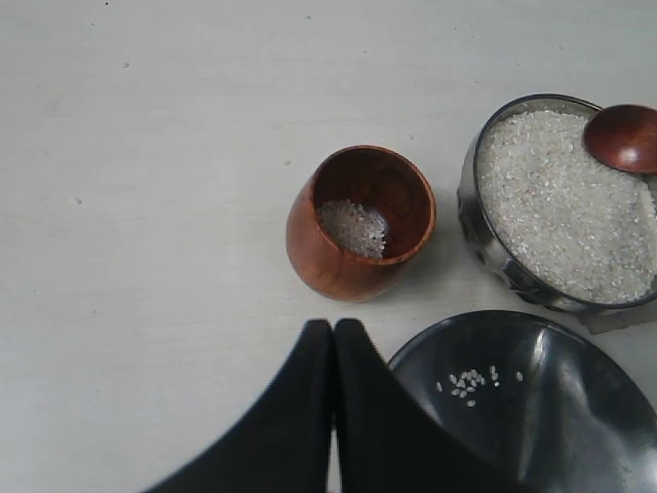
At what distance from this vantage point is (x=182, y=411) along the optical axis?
0.265m

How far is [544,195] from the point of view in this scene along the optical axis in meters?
0.303

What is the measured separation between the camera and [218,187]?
320 mm

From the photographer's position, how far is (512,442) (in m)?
0.295

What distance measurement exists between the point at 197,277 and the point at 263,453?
23.8 centimetres

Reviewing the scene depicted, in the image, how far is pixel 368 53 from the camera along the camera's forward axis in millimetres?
393

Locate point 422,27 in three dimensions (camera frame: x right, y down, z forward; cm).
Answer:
(7.8, -16.1, 41.8)

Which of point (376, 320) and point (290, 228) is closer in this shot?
point (290, 228)

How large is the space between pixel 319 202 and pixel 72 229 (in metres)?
0.142

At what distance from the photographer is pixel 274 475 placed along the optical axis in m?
0.061

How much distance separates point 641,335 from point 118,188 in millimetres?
352

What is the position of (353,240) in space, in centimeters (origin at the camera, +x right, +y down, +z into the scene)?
(1.6, 1.0, 29.9)

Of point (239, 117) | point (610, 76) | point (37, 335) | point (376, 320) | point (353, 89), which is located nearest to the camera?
point (37, 335)

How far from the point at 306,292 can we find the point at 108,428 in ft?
0.409

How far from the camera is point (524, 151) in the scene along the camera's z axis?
0.315 m

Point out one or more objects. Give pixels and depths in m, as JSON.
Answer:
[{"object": "flat steel plate", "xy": [553, 432], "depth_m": 0.302}, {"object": "pale desk", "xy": [154, 204], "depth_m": 0.306}, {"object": "small shiny steel bowl", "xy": [474, 240], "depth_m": 0.295}, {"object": "white uncooked rice", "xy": [564, 204], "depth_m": 0.302}, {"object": "upright brown wooden cup", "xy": [343, 262], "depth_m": 0.239}]

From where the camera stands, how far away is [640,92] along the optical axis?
1.450 ft

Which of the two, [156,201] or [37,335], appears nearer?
[37,335]
